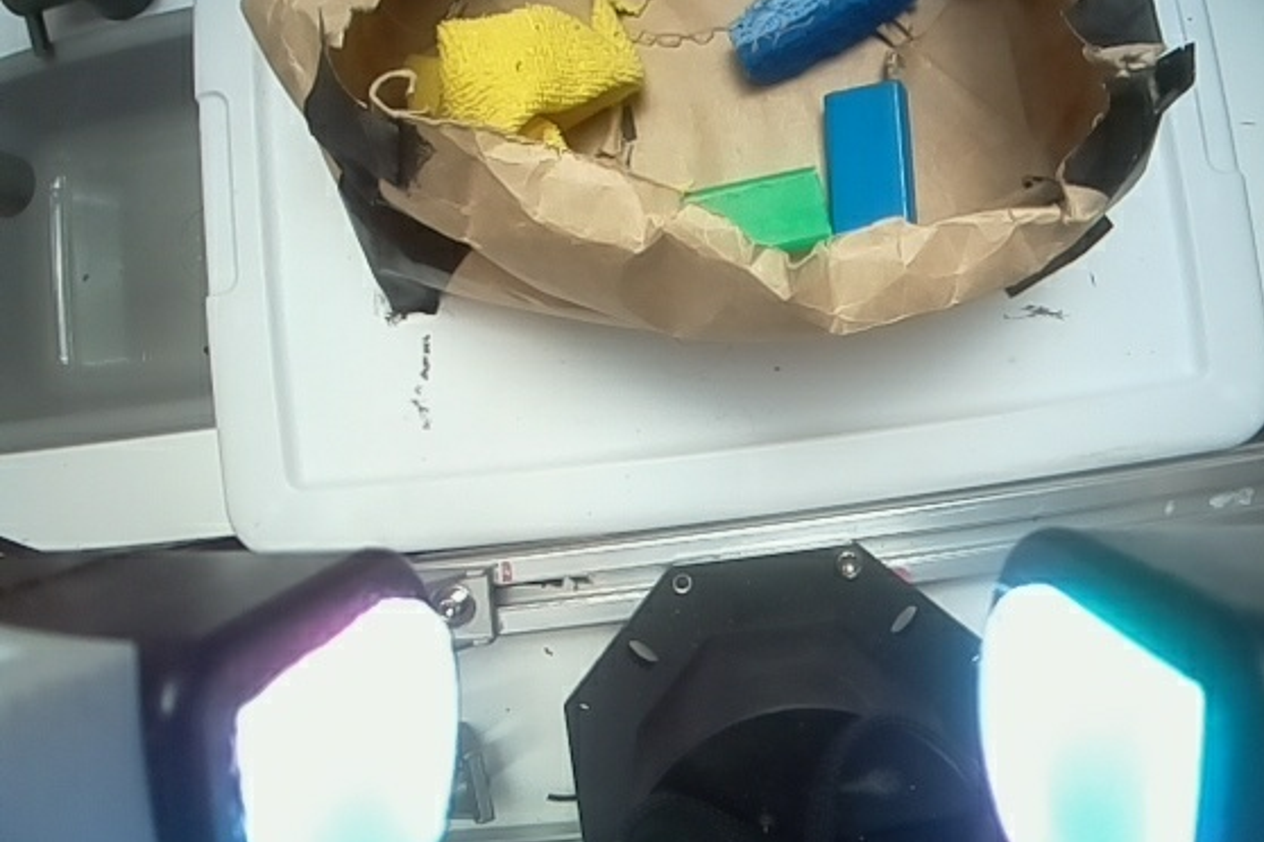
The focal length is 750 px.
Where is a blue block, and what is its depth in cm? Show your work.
Pixel: (868, 118)
Endpoints: (828, 159), (911, 153)
Size in pixels = sqrt((911 - 828)**2 + (159 - 153)**2) = 83 px
True size ~ 3.0 cm
Depth = focal length * true size / size in pixels = 750 * 3.0 / 83 = 27.1 cm
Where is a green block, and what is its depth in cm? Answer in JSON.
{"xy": [778, 209], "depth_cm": 27.7}
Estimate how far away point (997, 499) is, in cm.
26.5
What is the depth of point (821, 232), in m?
0.273
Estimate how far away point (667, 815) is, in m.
0.198
